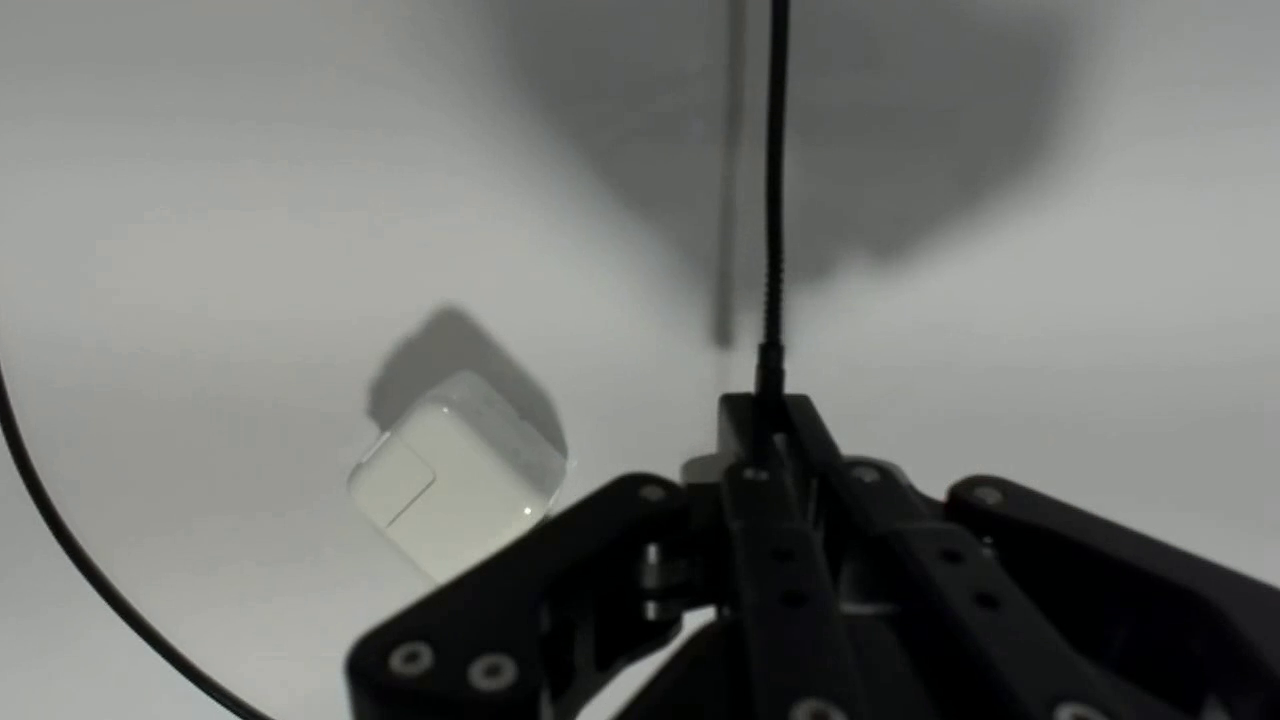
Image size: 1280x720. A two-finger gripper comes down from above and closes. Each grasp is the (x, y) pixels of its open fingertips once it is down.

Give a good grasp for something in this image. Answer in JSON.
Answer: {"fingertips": [[434, 341], [515, 555]]}

